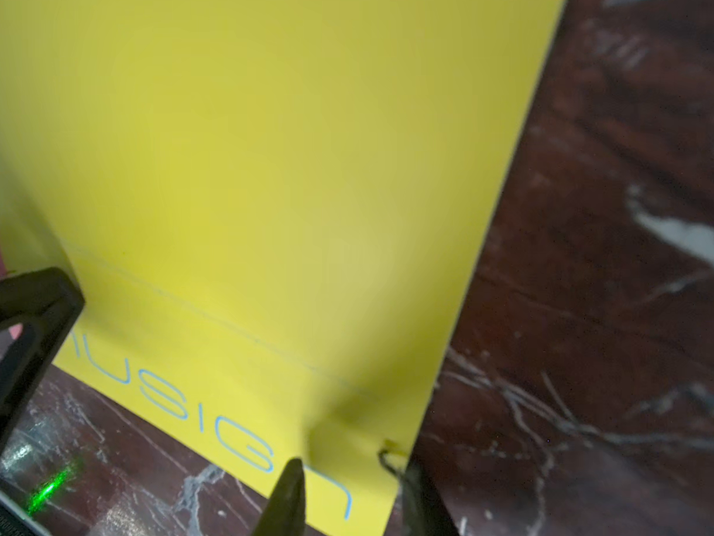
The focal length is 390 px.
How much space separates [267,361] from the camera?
0.329 ft

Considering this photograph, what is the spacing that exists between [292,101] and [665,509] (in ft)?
0.317

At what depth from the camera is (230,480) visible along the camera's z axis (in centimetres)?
13.4

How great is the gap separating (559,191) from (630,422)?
0.135 ft

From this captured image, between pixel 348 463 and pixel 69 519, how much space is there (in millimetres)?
217

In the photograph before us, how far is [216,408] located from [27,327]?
5.4 cm

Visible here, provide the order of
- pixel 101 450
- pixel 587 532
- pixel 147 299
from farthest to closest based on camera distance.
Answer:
pixel 101 450
pixel 147 299
pixel 587 532

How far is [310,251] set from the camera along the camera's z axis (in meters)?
0.081

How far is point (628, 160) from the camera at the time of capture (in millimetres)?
55

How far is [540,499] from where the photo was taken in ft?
0.281

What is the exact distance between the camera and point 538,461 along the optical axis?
0.082 m

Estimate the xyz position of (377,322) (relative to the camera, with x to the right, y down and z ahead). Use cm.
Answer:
(0.4, 1.0, 8.3)

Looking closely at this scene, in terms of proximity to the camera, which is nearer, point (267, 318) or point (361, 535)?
point (267, 318)

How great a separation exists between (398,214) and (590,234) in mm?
30

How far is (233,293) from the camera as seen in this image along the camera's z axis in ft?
0.308

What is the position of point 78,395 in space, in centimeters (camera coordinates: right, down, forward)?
(-11.1, 4.7, 15.6)

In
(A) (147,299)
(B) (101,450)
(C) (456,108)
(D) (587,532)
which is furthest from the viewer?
(B) (101,450)

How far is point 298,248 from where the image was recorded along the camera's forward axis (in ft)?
0.266

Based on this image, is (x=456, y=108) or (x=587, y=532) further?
(x=587, y=532)

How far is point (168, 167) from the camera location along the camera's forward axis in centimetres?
8.3

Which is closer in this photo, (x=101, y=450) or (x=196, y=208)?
(x=196, y=208)

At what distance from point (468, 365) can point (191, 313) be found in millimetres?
70

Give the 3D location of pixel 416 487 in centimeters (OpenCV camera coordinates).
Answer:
(1.2, 4.2, 8.4)
